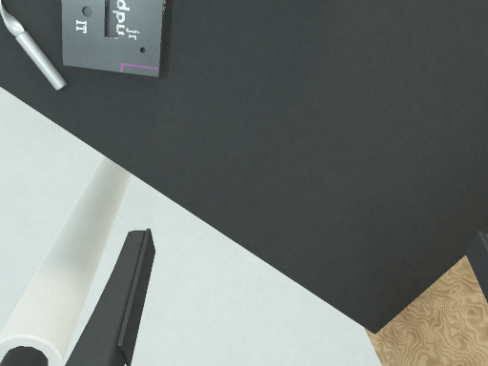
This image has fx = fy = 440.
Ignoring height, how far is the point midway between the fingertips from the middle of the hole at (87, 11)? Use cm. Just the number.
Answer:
14.7
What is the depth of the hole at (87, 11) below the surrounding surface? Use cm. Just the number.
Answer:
0.5
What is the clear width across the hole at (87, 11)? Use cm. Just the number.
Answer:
0.9
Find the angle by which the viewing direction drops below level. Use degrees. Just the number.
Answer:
65
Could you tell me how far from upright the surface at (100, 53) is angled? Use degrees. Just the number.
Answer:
90
